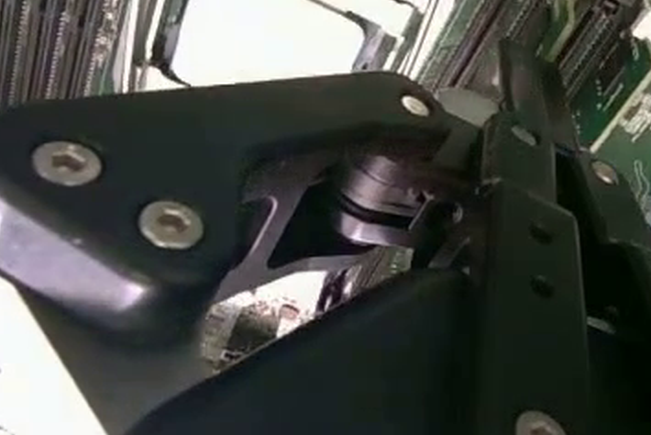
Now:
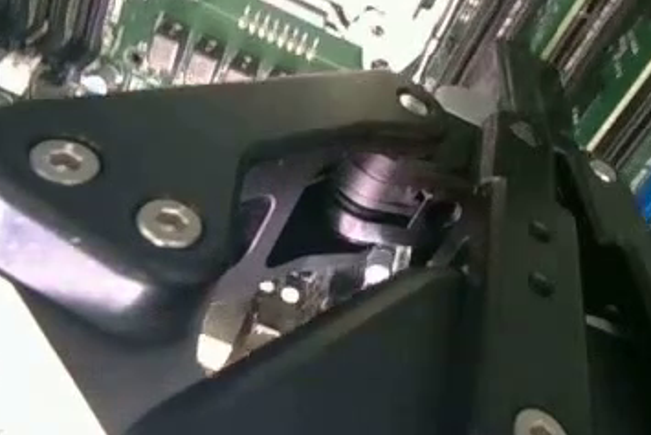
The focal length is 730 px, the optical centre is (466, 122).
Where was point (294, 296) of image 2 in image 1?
hidden
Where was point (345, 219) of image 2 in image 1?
moved
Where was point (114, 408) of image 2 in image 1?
on the gripper
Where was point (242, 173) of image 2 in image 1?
on the gripper
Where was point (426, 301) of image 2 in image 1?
on the gripper
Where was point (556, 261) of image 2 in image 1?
on the gripper
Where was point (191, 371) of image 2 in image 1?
on the gripper
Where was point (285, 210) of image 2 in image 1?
on the gripper
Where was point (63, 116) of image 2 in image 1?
on the gripper
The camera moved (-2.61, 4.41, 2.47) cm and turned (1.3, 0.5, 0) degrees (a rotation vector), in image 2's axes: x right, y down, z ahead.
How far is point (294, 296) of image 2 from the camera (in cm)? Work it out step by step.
Match in image 1: hidden, so can't triangulate
Estimated depth ≈ 23.5 cm
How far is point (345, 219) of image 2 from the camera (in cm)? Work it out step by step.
Match in image 1: it moved, so can't triangulate
Estimated depth ≈ 11.2 cm
